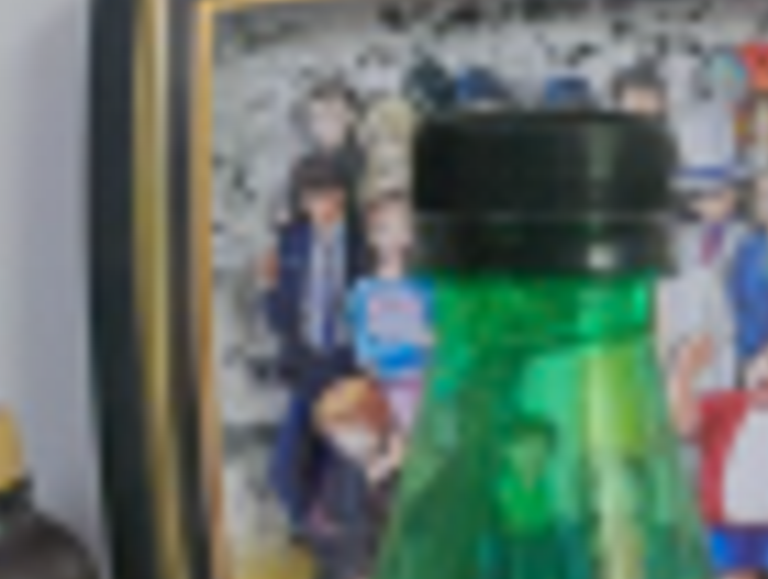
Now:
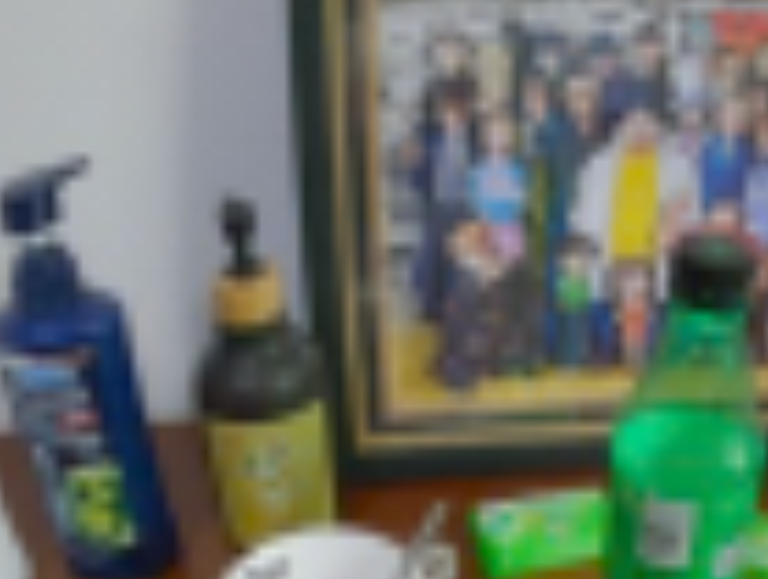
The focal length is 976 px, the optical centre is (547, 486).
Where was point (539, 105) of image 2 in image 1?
hidden
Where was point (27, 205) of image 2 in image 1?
out of view
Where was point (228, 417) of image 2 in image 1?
out of view
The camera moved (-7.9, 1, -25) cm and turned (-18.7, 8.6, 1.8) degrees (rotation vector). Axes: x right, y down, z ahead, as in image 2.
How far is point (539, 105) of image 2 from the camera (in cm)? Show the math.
In image 1: hidden, so can't triangulate
Depth ≈ 53.0 cm
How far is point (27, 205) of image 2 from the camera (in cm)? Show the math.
In image 1: out of view, so can't triangulate
Depth ≈ 40.5 cm
